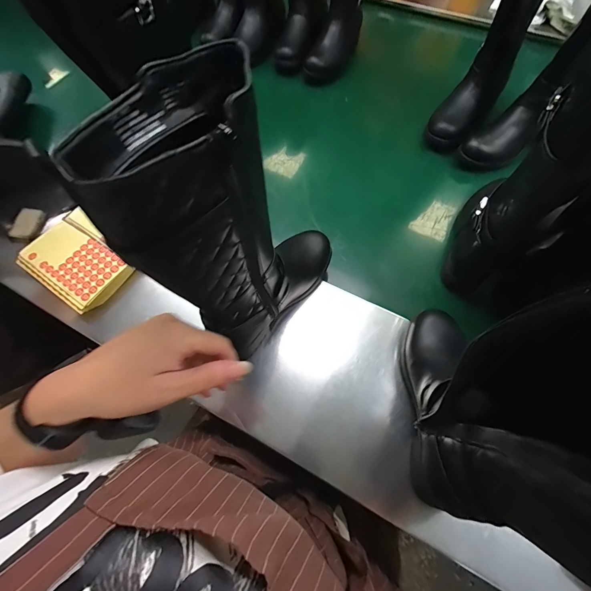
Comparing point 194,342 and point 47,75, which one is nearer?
point 194,342

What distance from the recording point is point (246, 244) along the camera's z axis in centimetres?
27.6

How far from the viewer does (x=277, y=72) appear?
0.785 m

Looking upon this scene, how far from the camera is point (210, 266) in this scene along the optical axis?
10.28 inches

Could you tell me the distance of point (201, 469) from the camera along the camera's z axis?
9.49 inches

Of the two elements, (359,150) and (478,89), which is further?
(359,150)

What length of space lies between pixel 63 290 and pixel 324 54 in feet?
2.382

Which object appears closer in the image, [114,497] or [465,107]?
[114,497]

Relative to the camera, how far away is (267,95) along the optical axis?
0.838m

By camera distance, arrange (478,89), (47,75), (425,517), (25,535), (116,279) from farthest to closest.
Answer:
(47,75) > (478,89) > (116,279) > (425,517) > (25,535)

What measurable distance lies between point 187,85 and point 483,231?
38.7 centimetres

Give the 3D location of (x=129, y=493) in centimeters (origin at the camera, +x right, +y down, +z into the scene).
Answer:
(-10.7, 12.9, 20.4)

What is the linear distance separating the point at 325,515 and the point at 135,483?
0.268 m

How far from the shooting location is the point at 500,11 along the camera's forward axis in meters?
0.518

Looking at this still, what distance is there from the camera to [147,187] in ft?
0.553

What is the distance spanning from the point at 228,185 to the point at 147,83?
8.2 cm

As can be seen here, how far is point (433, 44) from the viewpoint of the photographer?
1.042m

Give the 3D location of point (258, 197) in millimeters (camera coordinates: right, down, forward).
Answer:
(-32, -85, 273)

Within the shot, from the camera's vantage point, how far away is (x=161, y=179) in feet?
0.561

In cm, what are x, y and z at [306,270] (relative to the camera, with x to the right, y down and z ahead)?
(1.7, -3.7, 46.4)

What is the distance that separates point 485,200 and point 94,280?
574 millimetres

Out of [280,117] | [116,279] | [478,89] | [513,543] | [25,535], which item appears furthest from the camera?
[280,117]

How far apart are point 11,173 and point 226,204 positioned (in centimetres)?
60.4
